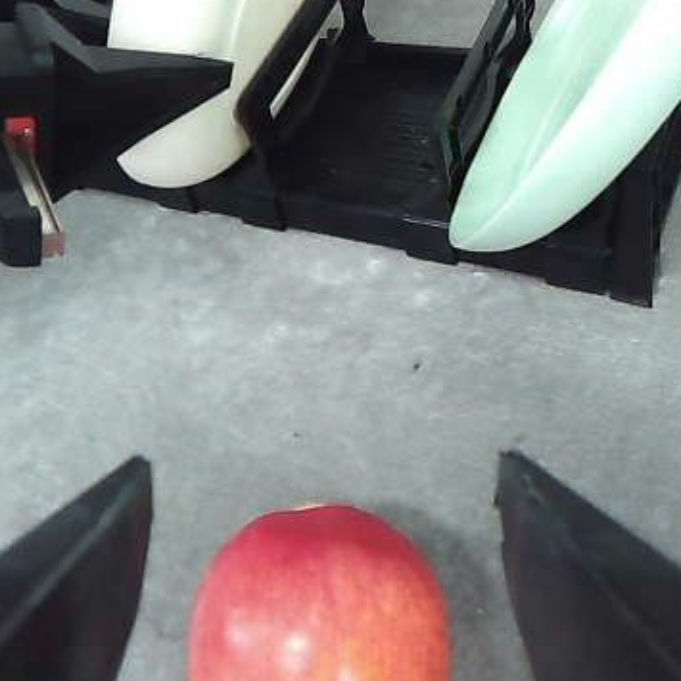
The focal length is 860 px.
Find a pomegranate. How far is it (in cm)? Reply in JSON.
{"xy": [319, 622], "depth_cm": 23.0}
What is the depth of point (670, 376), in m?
0.32
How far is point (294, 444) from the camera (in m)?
0.34
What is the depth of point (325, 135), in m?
0.43
